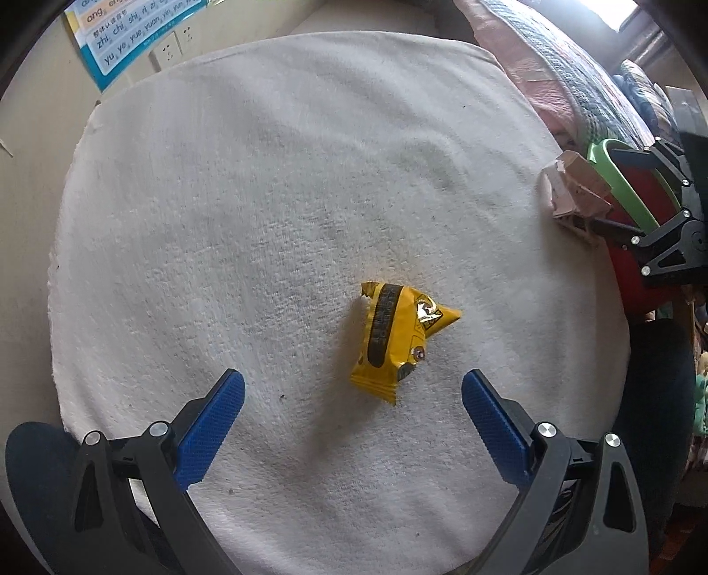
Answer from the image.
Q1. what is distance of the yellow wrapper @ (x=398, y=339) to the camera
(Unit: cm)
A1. 10.7

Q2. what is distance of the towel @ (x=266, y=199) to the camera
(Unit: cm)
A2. 15.4

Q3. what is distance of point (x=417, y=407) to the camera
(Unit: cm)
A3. 14.5

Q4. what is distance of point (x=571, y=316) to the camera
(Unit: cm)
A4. 17.6

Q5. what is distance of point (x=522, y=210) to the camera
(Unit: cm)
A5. 18.5

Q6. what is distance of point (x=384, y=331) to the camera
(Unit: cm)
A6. 10.9

